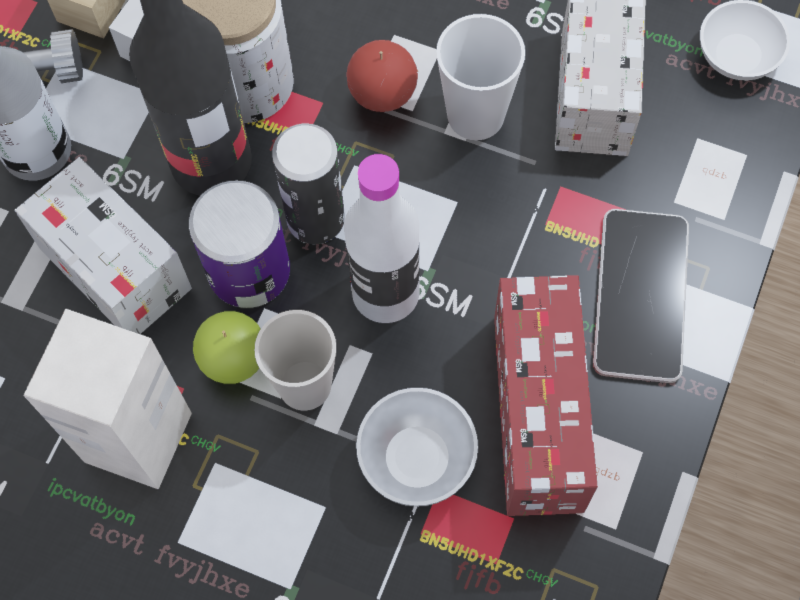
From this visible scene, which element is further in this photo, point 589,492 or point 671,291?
point 671,291

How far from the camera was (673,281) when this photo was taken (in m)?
1.18

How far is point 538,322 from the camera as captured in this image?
42.52 inches

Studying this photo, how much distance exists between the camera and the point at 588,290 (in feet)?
3.90

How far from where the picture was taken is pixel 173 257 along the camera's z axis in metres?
1.12

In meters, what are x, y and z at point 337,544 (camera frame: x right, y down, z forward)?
(-0.052, 0.202, 1.109)

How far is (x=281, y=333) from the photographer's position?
1.10 metres

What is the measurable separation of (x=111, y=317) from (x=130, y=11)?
29.7 centimetres

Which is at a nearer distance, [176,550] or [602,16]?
[176,550]

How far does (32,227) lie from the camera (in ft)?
3.71

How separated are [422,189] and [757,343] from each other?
0.97 meters

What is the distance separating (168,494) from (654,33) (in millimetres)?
627

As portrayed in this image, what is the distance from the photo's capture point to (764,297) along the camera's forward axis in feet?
6.75

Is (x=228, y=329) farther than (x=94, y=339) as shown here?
Yes

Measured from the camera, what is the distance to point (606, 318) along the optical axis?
3.839ft

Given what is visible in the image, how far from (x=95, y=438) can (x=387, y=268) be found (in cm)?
26.1

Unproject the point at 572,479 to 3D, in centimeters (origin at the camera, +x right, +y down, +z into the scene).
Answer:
(13.3, 13.8, 103.2)
